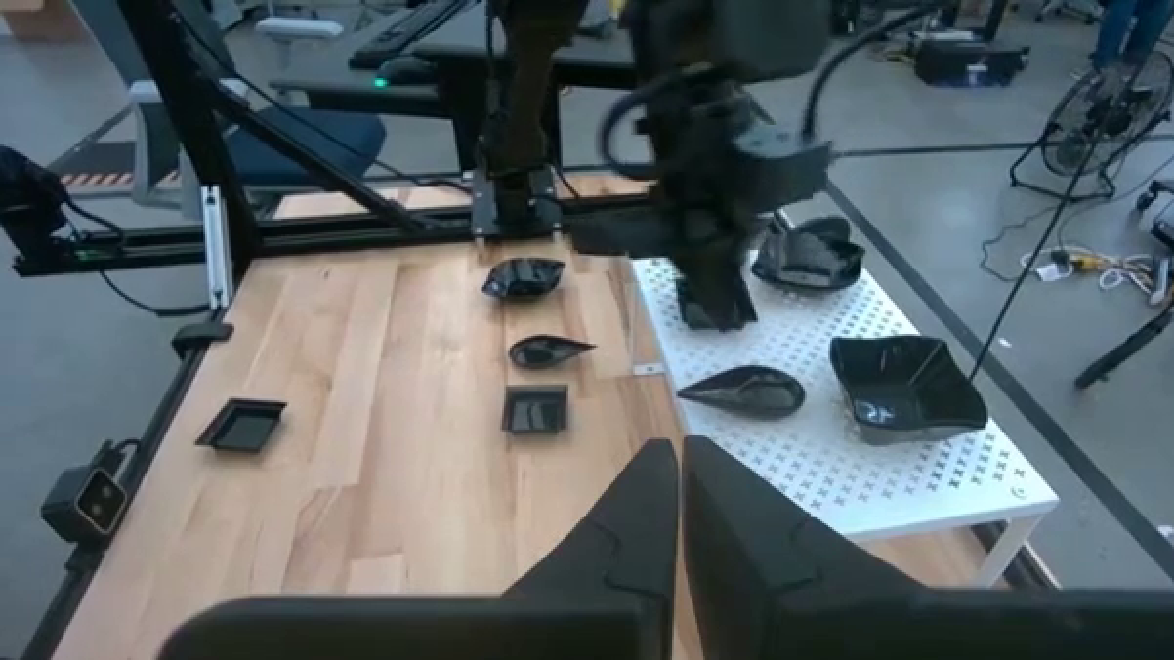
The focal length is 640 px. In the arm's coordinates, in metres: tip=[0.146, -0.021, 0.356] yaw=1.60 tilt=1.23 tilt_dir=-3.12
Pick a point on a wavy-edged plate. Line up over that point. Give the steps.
Wavy-edged plate: pixel (905, 381)
Spot straight below the gripper: below the image
Error right in the image ≈ 0.191 m
Error up in the image ≈ 0.254 m
Image right, in the arm's axes = (cos(yaw), sin(yaw)) = (cos(1.60), sin(1.60)) = (-0.029, 1.000)
Image up, in the arm's axes = (-sin(yaw), cos(yaw)) = (-1.000, -0.029)
Move = error right × image right + error up × image up = 0.191 × (-0.029, 1.000) + 0.254 × (-1.000, -0.029) = (-0.260, 0.184) m
New position = tip + move = (0.146, -0.021) + (-0.260, 0.184) = (-0.114, 0.163) m
Length of the move = √((-0.260)² + 0.184²) = 0.319 m
Lined up before the move (within 0.02 m)? 0.319 ≥ 0.02, so no
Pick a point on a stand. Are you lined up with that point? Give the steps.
Stand: pixel (819, 461)
Spot straight below the gripper: below the image
Error right in the image ≈ 0.124 m
Error up in the image ≈ 0.203 m
Image right, in the arm's axes = (cos(yaw), sin(yaw)) = (cos(1.60), sin(1.60)) = (-0.029, 1.000)
Image up, in the arm's axes = (-sin(yaw), cos(yaw)) = (-1.000, -0.029)
Move = error right × image right + error up × image up = 0.124 × (-0.029, 1.000) + 0.203 × (-1.000, -0.029) = (-0.207, 0.118) m
New position = tip + move = (0.146, -0.021) + (-0.207, 0.118) = (-0.061, 0.097) m
Length of the move = √((-0.207)² + 0.118²) = 0.238 m
Lined up (within 0.02 m)? 0.238 ≥ 0.02, so no
